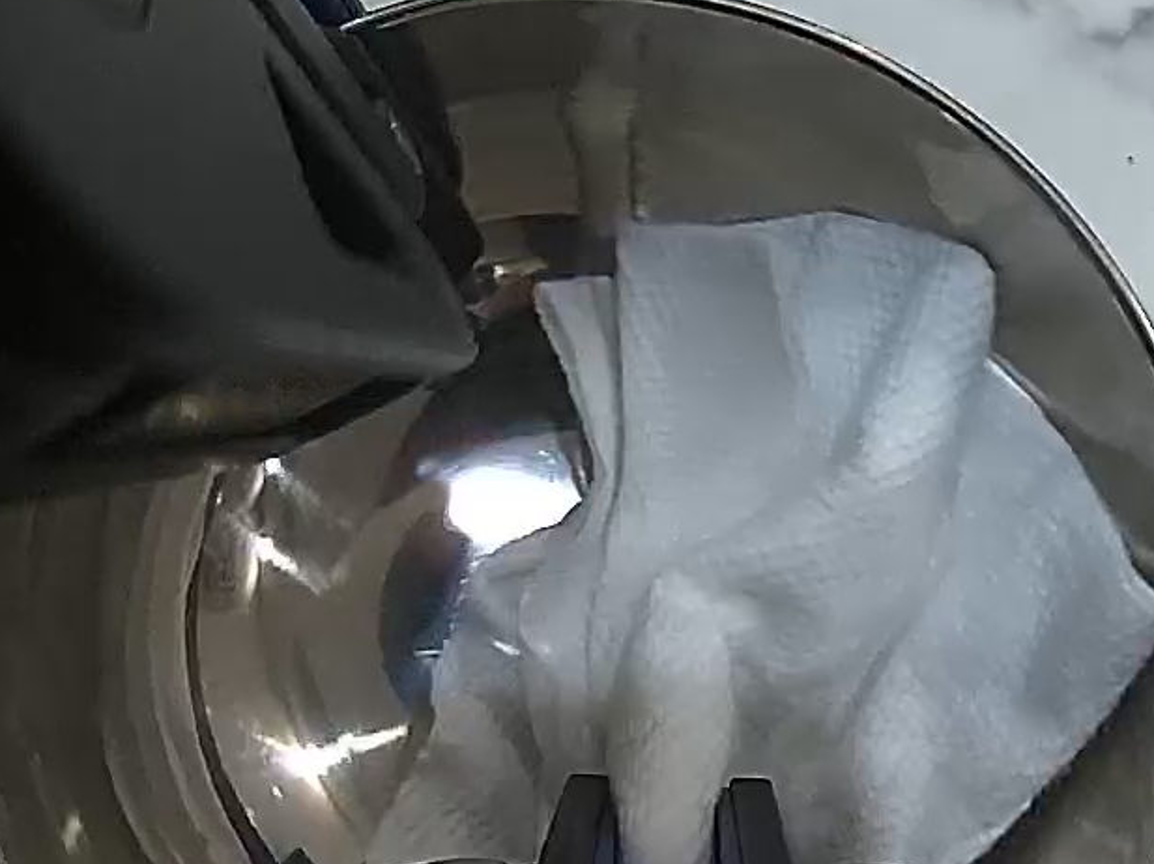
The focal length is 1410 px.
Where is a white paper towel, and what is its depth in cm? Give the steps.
Pixel: (833, 569)
Opposite edges: (454, 633), (1025, 805)
Size in the image = sqrt((1025 - 454)^2 + (805 - 633)^2) = 596 px
Actual size ≈ 6.3 cm
Distance = focal length * actual size / size in the image = 1410 * 6.3 / 596 = 14.9 cm
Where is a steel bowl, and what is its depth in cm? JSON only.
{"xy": [199, 655], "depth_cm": 16.1}
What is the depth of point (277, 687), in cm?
16.2
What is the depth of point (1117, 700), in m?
0.14
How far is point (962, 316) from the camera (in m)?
0.14
